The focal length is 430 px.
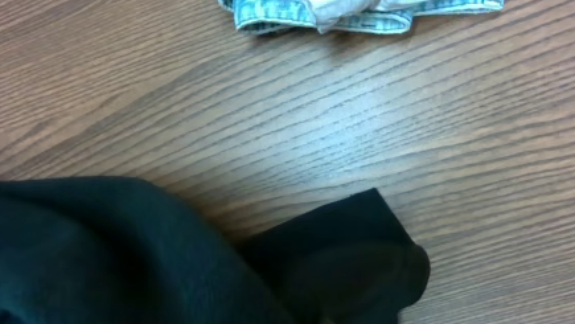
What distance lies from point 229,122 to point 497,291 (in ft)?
0.817

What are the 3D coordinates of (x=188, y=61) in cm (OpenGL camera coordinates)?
(-8.4, 8.5, -37.0)

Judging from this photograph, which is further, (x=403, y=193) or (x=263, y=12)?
(x=403, y=193)

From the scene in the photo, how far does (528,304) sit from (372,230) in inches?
5.04

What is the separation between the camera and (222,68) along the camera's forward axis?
0.364m

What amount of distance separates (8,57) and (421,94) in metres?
0.371

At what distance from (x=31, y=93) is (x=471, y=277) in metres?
0.411

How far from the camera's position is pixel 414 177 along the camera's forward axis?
12.98 inches

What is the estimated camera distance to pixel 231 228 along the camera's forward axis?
35.7cm

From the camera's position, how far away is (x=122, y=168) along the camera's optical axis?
37.8cm

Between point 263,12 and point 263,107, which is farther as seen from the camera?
point 263,107

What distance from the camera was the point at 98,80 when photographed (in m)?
0.386

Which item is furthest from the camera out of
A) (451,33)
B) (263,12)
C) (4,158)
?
(4,158)

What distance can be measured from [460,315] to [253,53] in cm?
26.5

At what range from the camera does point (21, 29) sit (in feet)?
1.323

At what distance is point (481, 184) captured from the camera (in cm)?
32.0

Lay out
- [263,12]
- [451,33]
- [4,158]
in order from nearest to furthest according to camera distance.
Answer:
[263,12]
[451,33]
[4,158]

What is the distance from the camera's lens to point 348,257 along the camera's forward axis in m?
0.319

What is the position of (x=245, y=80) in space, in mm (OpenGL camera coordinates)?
(-35, 68, -359)

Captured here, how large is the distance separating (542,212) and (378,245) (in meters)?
0.124

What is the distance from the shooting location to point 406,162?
0.331 metres

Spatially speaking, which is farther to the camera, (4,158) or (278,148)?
(4,158)

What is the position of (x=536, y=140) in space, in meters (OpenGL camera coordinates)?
(0.186, 0.016, -0.313)
